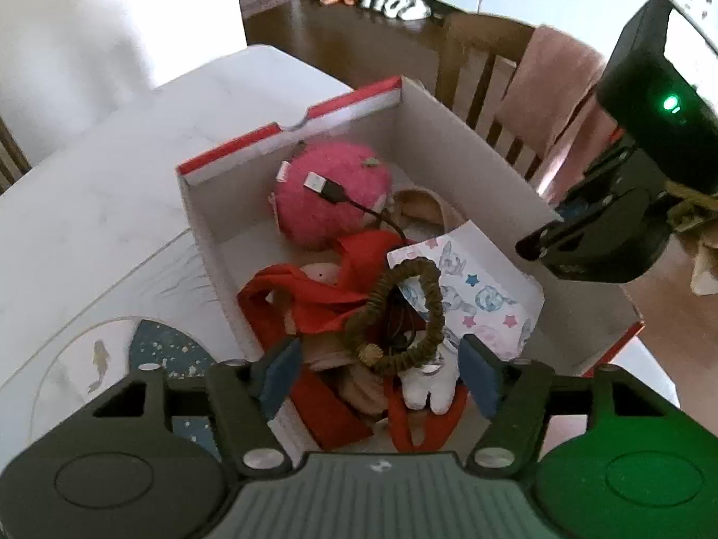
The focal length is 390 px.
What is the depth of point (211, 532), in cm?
4.0
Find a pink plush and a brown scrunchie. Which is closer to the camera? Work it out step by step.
Pink plush: pixel (312, 222), depth ≈ 28.3 cm
Brown scrunchie: pixel (370, 354), depth ≈ 23.8 cm
Comparison: 23.8 < 28.3
Closer to the camera: brown scrunchie
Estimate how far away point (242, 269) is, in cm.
33.5
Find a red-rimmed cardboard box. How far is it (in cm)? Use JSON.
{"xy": [586, 321], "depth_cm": 26.2}
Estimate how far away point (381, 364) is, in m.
0.237
